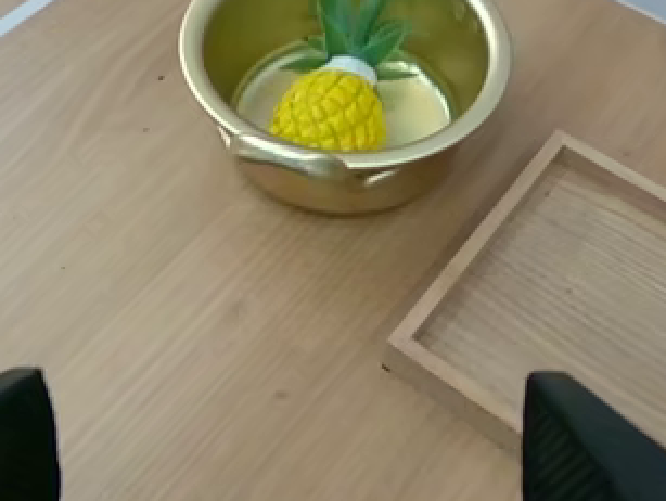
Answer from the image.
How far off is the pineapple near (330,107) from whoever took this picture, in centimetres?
41.3
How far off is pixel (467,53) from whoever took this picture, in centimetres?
45.1
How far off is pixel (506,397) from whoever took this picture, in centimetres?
38.3
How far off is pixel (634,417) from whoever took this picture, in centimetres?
37.8
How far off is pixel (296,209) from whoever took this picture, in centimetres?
44.7
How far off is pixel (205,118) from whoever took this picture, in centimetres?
48.0
